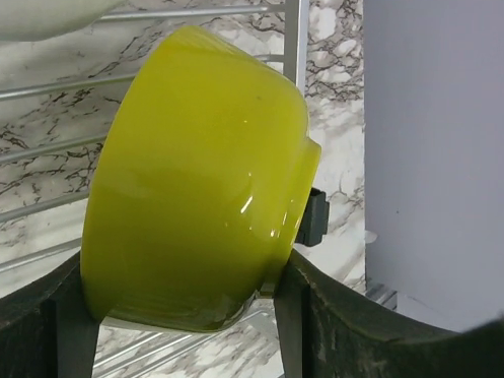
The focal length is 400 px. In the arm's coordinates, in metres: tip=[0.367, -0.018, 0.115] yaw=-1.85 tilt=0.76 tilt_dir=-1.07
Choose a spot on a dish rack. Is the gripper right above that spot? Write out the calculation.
Dish rack: pixel (294, 8)
Spot straight below the gripper: (193, 251)
Error right in the picture ≈ 0.077 m
Error up in the picture ≈ 0.088 m
Picture right, in the arm's axes = (cos(yaw), sin(yaw)) = (cos(-1.85), sin(-1.85)) = (-0.276, -0.961)
Picture up, in the arm's axes = (-sin(yaw), cos(yaw)) = (0.961, -0.276)
Move = error right × picture right + error up × picture up = 0.077 × (-0.276, -0.961) + 0.088 × (0.961, -0.276) = (0.063, -0.098) m
New position = tip + move = (0.367, -0.018) + (0.063, -0.098) = (0.430, -0.116) m
Distance to move = √(0.063² + (-0.098)²) = 0.117 m
Lined up (within 0.02 m)? 0.117 ≥ 0.02, so no
